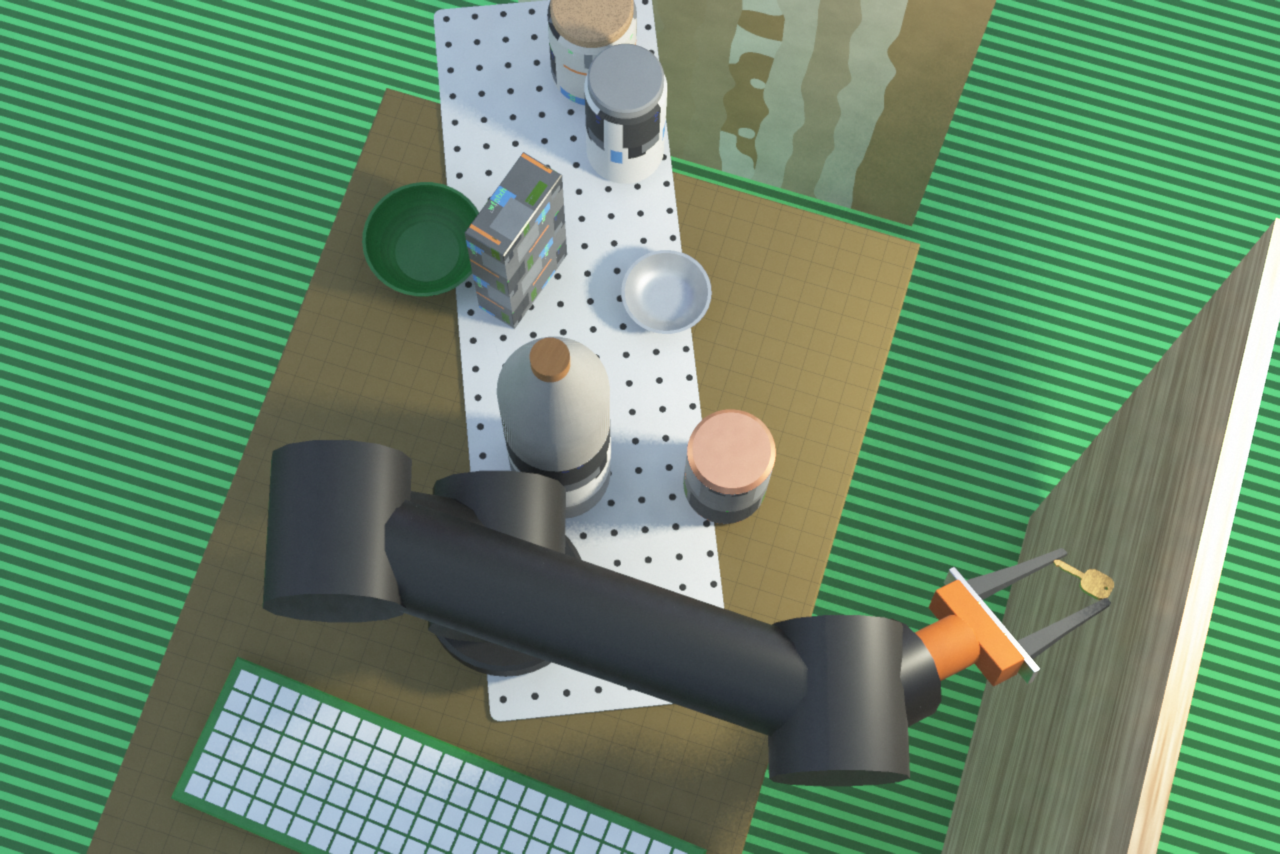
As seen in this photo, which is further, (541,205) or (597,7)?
(597,7)

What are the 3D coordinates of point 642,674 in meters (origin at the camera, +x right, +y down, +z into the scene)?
(0.002, 0.186, 1.445)

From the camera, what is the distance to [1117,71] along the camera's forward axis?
2680 millimetres

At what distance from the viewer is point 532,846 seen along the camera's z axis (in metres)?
1.606

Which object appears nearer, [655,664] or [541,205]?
[655,664]

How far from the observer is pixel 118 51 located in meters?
2.670

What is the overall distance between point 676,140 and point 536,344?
121.2cm

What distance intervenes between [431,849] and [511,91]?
70.8cm

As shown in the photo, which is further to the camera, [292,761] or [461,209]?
[461,209]

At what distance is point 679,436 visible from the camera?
5.666 feet

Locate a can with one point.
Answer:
(728, 466)

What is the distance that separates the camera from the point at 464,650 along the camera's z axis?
5.356 ft

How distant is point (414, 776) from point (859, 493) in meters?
1.017

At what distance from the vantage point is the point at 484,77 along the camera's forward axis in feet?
6.002

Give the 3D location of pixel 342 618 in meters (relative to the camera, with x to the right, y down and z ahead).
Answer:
(-0.229, 0.147, 1.479)

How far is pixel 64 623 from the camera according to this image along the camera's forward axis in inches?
95.82

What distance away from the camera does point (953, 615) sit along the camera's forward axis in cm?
153.8

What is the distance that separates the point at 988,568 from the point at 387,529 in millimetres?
1225

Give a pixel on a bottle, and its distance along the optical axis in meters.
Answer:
(558,417), 1.461 meters
